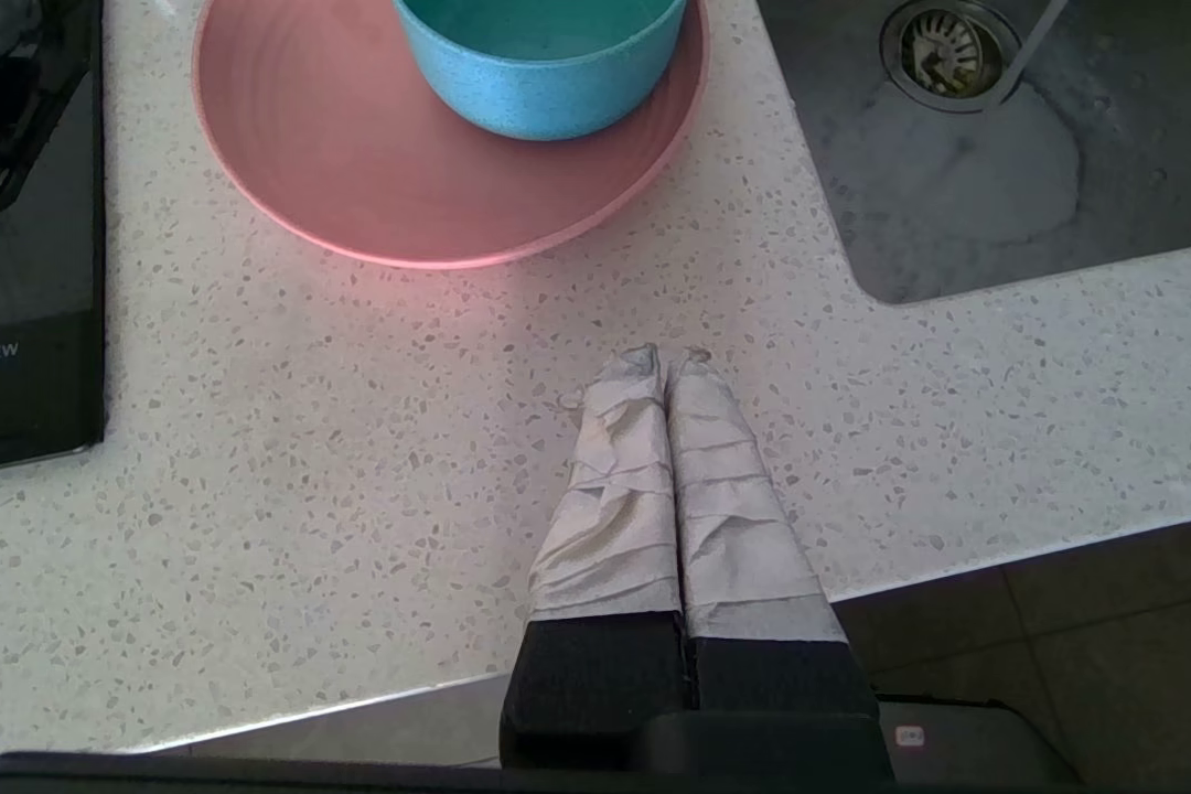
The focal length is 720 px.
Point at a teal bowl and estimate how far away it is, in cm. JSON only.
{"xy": [543, 67], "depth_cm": 25.4}
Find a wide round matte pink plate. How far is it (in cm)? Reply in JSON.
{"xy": [415, 191], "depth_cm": 28.9}
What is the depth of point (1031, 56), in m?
0.329
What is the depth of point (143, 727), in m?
0.239
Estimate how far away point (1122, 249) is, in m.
0.299
